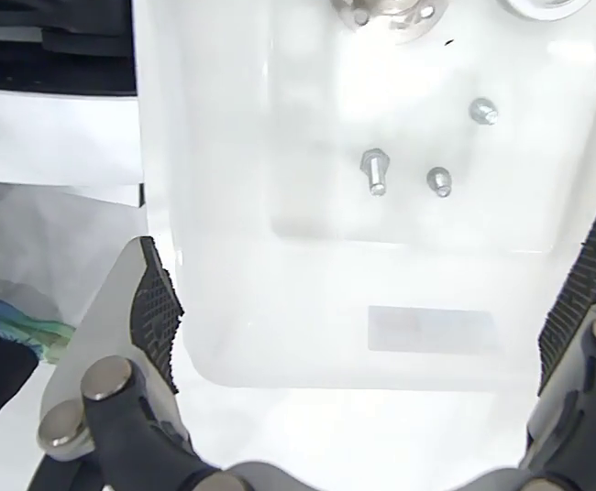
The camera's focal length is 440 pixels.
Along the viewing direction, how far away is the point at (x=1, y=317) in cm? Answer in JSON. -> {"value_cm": 116.9}
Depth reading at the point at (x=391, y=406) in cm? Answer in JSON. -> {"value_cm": 31.8}
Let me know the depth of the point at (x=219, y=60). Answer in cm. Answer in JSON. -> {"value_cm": 21.5}
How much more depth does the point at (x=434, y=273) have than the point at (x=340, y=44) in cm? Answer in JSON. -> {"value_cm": 5.6}
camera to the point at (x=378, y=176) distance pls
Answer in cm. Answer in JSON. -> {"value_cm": 22.4}
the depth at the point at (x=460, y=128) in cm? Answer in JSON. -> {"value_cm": 21.3}
